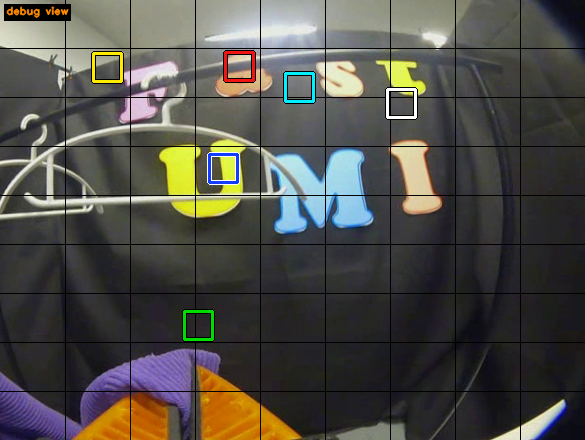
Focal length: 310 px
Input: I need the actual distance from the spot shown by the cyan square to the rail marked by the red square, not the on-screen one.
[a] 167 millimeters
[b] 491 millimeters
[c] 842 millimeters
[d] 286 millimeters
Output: c
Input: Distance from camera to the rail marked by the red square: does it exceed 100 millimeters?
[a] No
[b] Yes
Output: b
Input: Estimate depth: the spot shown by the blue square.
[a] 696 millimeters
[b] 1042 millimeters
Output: b
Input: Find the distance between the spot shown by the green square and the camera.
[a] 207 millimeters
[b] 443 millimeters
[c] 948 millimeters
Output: c
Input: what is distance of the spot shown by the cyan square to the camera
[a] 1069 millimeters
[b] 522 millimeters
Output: a
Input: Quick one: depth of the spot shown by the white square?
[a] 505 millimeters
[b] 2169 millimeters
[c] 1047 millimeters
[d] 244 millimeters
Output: c
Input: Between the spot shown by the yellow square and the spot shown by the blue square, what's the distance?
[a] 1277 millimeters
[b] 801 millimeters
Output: b
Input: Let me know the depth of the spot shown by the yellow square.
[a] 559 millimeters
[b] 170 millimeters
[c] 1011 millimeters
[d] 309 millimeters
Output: c
